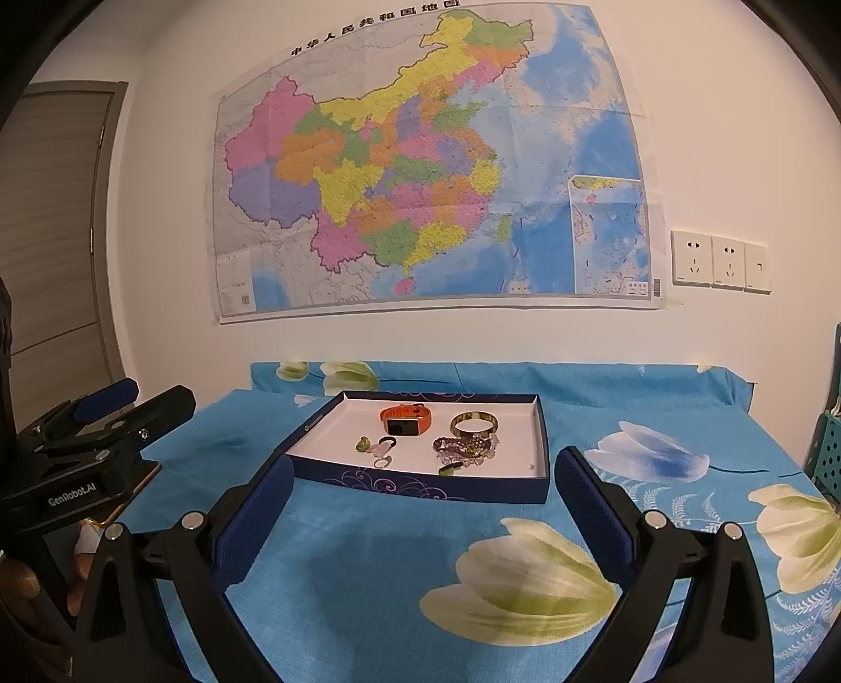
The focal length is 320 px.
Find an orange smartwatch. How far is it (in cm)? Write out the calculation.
Location: (401, 421)
Opposite edges: (380, 419), (431, 419)
Size in the image = 431 - 380 = 51 px
True size ≈ 6.6 cm
Distance = focal length · true size / size in the image = 320 · 6.6 / 51 = 41.4 cm
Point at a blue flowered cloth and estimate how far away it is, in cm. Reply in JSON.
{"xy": [355, 589], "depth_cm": 19.6}
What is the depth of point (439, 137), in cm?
43.2
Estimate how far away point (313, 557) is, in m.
0.225
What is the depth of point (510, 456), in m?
0.346
